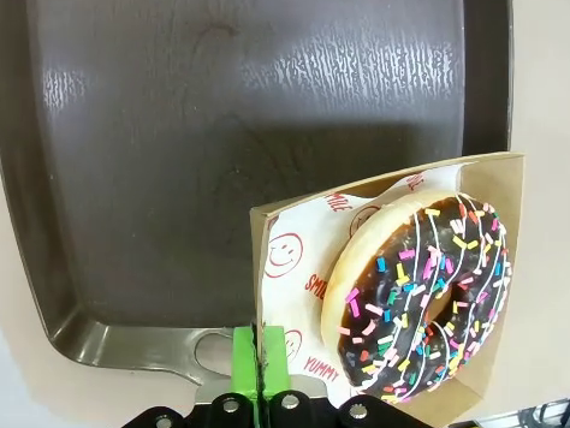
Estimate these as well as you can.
Compute the depth of the surface at x=226, y=28 in camera coordinates.
Around 8.4 inches.
Compute the depth of the sprinkled donut at x=416, y=298 in camera coordinates.
Around 6.1 inches.
Compute the depth of the surface at x=469, y=19 in camera coordinates.
Around 8.3 inches.
Compute the depth of the surface at x=339, y=259 in camera coordinates.
Around 5.9 inches.
Compute the depth of the surface at x=381, y=103 in camera coordinates.
Around 9.0 inches.
Compute the depth of the surface at x=290, y=128 in camera coordinates.
Around 9.2 inches.
How far off is the surface at x=419, y=43 from whoever took this picture?
Around 8.6 inches.
